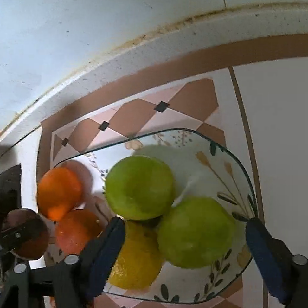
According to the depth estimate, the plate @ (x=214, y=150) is 152 millimeters from the camera.
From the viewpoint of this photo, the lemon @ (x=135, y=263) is 131 millimeters away.
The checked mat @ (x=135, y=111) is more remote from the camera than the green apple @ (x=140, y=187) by 86 millimeters.
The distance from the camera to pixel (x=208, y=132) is 186 millimeters.
